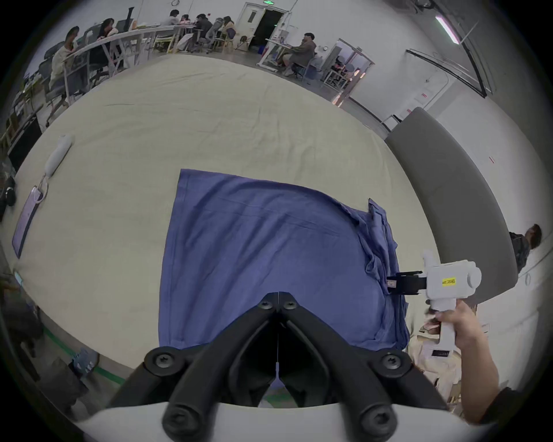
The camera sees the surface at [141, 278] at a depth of 16.6 cm.
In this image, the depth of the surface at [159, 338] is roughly 13.9 cm.
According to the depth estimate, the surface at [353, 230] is 37.0 cm from the camera.
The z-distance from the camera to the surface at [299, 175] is 38.6 cm.
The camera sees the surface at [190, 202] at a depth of 24.3 cm.
